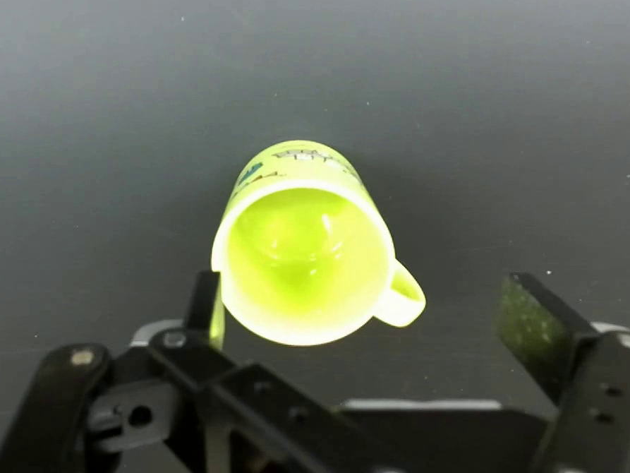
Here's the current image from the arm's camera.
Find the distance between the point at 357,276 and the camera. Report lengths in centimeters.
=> I'd say 27.9 centimeters.
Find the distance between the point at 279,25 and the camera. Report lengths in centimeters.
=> I'd say 29.2 centimeters.
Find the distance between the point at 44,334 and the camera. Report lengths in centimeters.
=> I'd say 35.8 centimeters.
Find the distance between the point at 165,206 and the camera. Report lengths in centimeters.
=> I'd say 32.7 centimeters.
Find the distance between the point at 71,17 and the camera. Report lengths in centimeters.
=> I'd say 28.3 centimeters.
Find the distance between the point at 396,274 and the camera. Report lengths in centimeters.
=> I'd say 29.2 centimeters.
